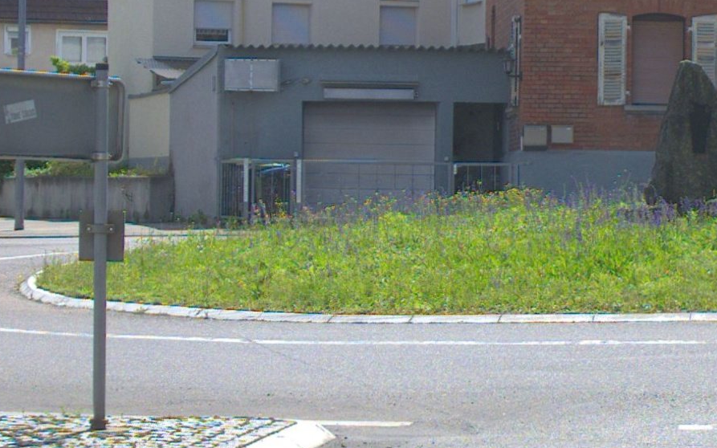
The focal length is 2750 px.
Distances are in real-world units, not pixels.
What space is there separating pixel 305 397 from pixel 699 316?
246 inches

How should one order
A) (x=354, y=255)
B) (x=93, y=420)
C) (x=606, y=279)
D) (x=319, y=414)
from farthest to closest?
(x=354, y=255), (x=606, y=279), (x=319, y=414), (x=93, y=420)

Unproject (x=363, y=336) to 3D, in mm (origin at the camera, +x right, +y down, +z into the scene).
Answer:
(39, 852, 20923)

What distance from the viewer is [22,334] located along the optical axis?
21707mm

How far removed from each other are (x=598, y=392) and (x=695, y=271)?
7921 millimetres

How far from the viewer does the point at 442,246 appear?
26484mm

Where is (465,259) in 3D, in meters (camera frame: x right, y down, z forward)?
(0.98, 0.32, 25.29)

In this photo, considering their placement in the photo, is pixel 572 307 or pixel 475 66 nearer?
pixel 572 307

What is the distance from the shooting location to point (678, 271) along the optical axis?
23830 millimetres

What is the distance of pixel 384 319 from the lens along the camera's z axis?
74.4 ft

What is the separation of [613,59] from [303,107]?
5.72 meters

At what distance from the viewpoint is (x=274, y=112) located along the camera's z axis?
157ft

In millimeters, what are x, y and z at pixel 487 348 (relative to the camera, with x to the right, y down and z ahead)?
(920, 878, 19521)

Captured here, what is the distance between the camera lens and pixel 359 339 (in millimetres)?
20666

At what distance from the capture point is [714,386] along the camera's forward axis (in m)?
16.6

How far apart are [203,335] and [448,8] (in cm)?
3868

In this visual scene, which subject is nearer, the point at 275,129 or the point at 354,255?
the point at 354,255

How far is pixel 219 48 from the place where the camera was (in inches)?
2274

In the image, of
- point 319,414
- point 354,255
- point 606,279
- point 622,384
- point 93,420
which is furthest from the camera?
point 354,255

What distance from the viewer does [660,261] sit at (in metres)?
24.3

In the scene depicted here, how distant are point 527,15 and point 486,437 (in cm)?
3601

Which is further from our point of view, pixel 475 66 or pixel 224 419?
pixel 475 66

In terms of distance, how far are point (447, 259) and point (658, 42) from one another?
2111cm
